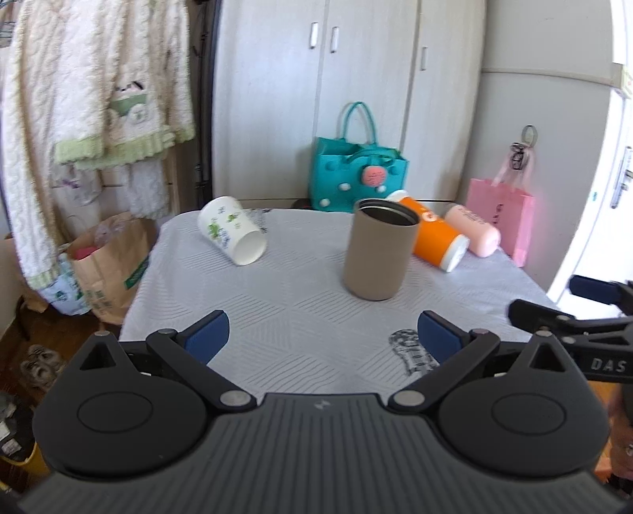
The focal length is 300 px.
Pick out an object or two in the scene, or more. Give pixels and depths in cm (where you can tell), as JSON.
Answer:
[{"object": "brown paper bag", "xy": [106, 260], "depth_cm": 75.5}, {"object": "pink cup", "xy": [472, 233]}, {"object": "table", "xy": [301, 300], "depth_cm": 32.8}, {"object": "tan metal-lined cup", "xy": [378, 249], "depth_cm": 30.5}, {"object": "orange cup", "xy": [435, 233], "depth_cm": 40.5}]

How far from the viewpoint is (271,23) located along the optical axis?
2.451 ft

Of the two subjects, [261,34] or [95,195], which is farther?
[95,195]

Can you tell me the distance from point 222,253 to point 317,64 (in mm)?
780

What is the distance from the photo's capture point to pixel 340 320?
1.013 ft

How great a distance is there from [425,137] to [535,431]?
1206 millimetres

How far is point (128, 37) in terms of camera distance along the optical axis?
0.428 m

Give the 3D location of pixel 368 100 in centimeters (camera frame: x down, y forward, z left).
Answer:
(-51.0, 96.0, -17.2)

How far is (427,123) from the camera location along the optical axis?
41.58 inches

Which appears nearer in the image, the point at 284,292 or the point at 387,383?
the point at 387,383

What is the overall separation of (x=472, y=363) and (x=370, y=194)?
883mm

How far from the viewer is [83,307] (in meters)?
0.825

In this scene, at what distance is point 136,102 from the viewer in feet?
1.703

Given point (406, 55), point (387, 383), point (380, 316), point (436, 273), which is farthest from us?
point (406, 55)

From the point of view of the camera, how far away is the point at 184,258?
0.367 m

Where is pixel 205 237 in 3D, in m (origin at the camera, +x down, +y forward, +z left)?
(-0.009, 0.419, 0.171)

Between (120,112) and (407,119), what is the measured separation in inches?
37.85

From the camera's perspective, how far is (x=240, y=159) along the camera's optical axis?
37.73 inches
